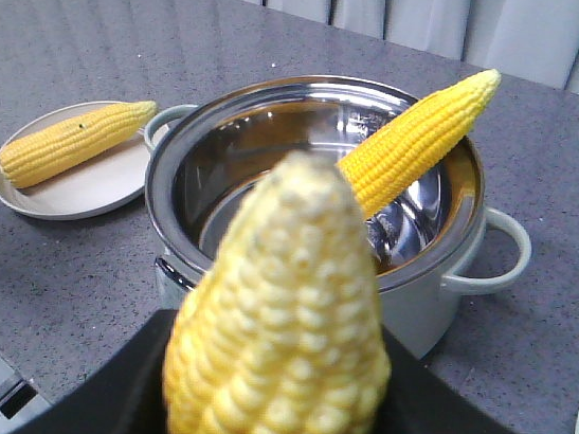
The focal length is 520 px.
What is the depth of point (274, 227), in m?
0.074
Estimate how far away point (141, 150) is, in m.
0.609
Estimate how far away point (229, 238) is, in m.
0.086
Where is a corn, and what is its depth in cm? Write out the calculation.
Position in the image: (40, 155)
Edges: (2, 171), (156, 109)
Size in the image = √((156 − 2)² + (171 − 109)²) = 166 px
Real size ≈ 17.8 cm
Depth = focal length × real size / size in the image = 520 × 17.8 / 166 = 55.8 cm
